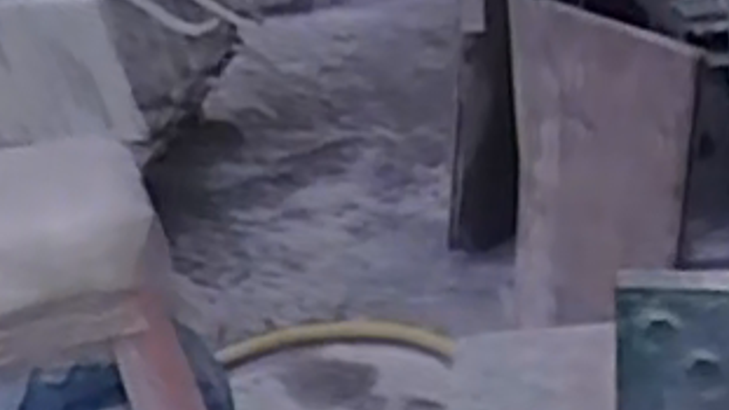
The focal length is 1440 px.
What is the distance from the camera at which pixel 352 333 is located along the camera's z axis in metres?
2.41

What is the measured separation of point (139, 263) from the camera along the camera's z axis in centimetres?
151.9

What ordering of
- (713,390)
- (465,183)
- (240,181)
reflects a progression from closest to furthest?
(713,390), (465,183), (240,181)

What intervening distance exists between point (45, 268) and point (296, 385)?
0.83 meters

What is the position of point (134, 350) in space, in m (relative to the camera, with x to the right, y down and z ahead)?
(-0.247, 0.157, 1.532)

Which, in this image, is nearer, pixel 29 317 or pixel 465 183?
pixel 29 317

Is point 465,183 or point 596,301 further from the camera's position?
point 465,183

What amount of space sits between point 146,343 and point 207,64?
1341 millimetres

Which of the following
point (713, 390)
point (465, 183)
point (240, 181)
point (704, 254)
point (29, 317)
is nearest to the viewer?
point (713, 390)

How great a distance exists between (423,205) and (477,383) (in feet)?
4.03

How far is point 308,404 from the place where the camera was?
7.375 feet

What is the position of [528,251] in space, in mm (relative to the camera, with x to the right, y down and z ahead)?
(214, 62, 1915)

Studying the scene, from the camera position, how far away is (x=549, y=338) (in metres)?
1.72

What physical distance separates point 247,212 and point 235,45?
375 millimetres

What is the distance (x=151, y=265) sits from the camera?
156.1 cm

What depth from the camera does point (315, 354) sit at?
2.37 m

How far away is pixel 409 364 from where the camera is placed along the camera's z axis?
2.29m

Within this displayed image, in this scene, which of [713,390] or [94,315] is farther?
[94,315]

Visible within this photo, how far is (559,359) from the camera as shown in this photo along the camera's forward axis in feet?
5.51

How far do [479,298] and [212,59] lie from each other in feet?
2.45

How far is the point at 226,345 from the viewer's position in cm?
237.7

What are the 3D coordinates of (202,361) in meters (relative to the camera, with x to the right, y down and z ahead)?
(-0.187, 0.181, 1.650)

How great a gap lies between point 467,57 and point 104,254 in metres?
0.88
